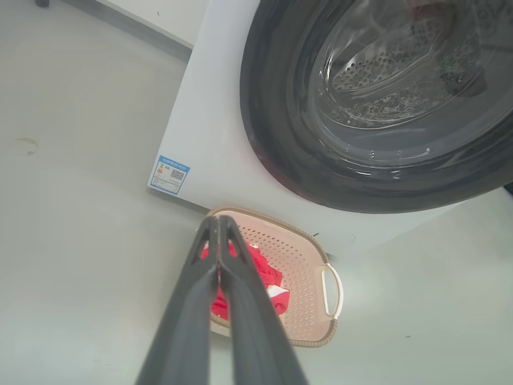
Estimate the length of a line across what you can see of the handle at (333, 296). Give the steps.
True size ≈ 10.8 cm
Edge pixels: (329, 265), (336, 318)
Apparent size = √((336 − 329)² + (318 − 265)²) = 53 px
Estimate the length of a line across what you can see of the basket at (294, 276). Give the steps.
True size ≈ 27.8 cm
Edge pixels: (250, 210), (333, 336)
Apparent size = √((333 − 250)² + (336 − 210)²) = 151 px
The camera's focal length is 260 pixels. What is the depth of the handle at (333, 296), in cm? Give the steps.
Depth = focal length × true size ÷ apparent size = 260 × 10.8 ÷ 53 = 53.0 cm
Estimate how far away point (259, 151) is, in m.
0.45
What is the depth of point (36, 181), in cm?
55.9
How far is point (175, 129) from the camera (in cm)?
48.4
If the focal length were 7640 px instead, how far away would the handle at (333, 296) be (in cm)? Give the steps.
Depth = focal length × true size ÷ apparent size = 7640 × 10.8 ÷ 53 = 1556.8 cm
